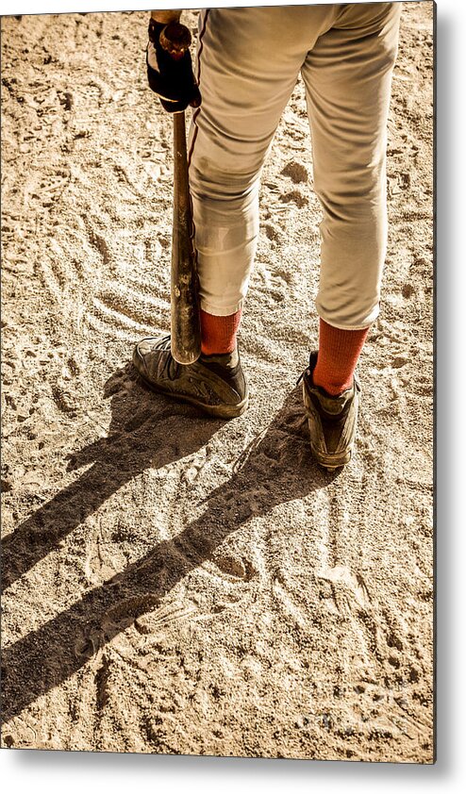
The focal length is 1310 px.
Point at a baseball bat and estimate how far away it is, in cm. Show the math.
Position in the image: (182, 228)
Opposite edges: (174, 22), (188, 361)
Span in the image = √((188 − 174)² + (361 − 22)²) = 339 px
True span ≈ 74.1 cm
Depth = focal length × true span / span in the image = 1310 × 74.1 / 339 = 286.3 cm
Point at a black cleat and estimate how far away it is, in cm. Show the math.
Position in the image: (330, 420)
Opposite edges: (316, 353), (338, 468)
Span in the image = √((338 − 316)² + (468 − 353)²) = 117 px
True span ≈ 27.5 cm
Depth = focal length × true span / span in the image = 1310 × 27.5 / 117 = 307.9 cm
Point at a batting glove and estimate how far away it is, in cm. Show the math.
Position in the image: (171, 66)
Opposite edges: (162, 23), (179, 111)
Span in the image = √((179 − 162)² + (111 − 23)²) = 90 px
True span ≈ 17.6 cm
Depth = focal length × true span / span in the image = 1310 × 17.6 / 90 = 256.2 cm
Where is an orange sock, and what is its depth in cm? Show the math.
Position in the image: (337, 357)
Opposite edges: (329, 393), (343, 330)
Span in the image = √((343 − 329)² + (393 − 330)²) = 65 px
True span ≈ 14.6 cm
Depth = focal length × true span / span in the image = 1310 × 14.6 / 65 = 294.2 cm
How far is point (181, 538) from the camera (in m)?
3.002
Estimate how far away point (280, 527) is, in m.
3.005
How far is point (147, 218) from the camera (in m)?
3.611
